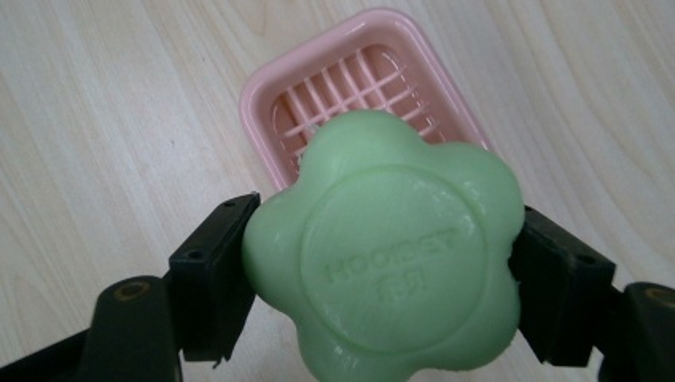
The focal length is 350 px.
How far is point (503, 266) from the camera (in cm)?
7.4
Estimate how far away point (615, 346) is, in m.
0.062
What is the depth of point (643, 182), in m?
0.169
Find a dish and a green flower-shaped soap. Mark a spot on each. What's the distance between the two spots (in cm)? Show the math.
Dish: pixel (358, 88), depth ~ 15.7 cm
Green flower-shaped soap: pixel (386, 245), depth ~ 6.7 cm
Gap in the image plane ~ 5.7 cm
Depth gap = 15.7 - 6.7 = 9.0 cm
Distance = sqrt(gap in the image plane**2 + depth gap**2) = sqrt(5.7**2 + 9.0**2) = 10.7 cm
